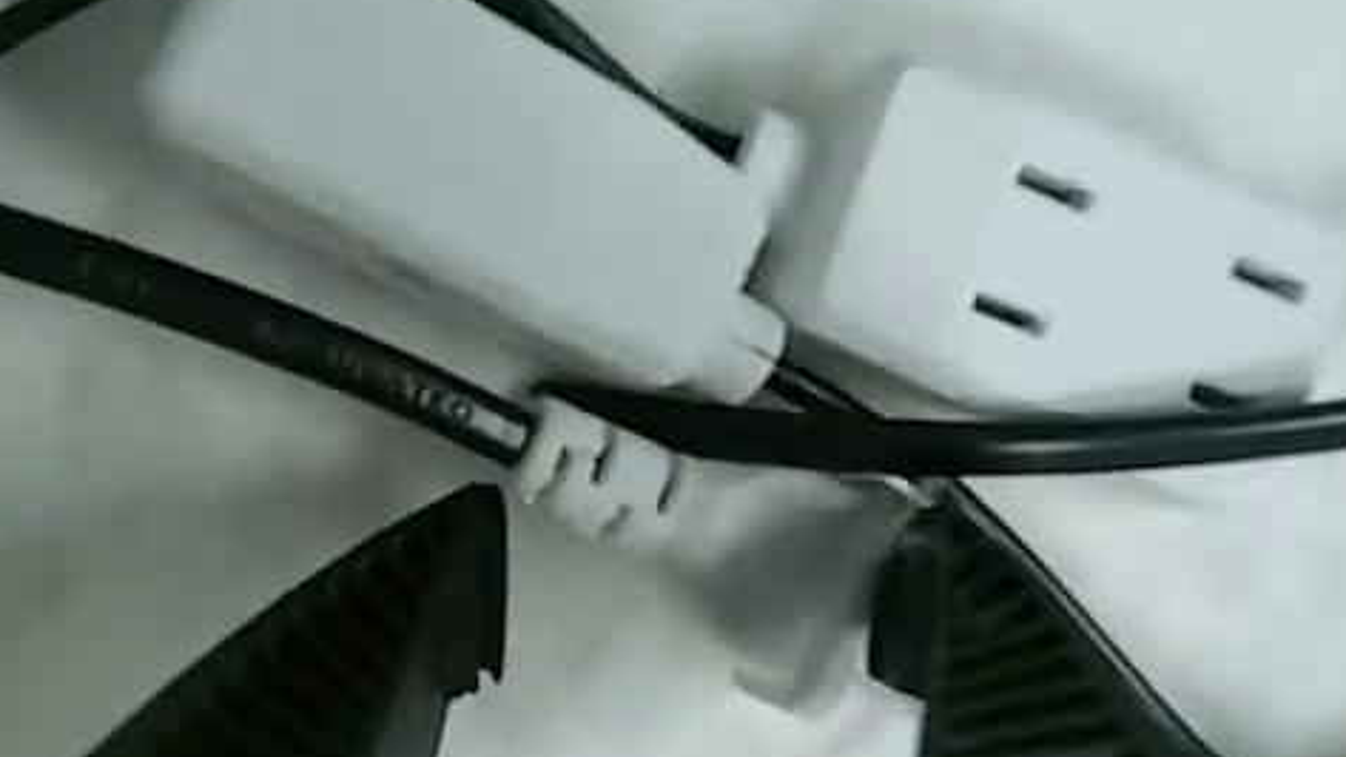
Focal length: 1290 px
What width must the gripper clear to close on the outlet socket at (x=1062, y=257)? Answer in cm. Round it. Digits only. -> 3
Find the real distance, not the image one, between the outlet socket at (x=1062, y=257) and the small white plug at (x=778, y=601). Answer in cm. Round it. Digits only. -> 5
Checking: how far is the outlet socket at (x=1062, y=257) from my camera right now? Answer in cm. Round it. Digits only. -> 12
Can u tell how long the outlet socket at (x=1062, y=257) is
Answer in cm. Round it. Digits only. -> 5
